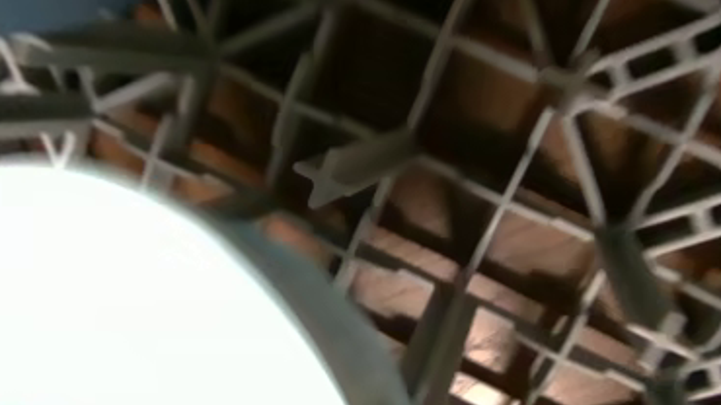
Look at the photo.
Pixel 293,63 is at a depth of 21.9 centimeters.
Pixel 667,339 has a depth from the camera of 11.7 centimeters.
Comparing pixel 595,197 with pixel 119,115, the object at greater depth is pixel 119,115.
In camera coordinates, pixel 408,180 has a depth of 21.7 centimeters.
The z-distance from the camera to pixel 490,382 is 22.6 centimeters.
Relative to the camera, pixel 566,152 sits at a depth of 19.7 centimeters.
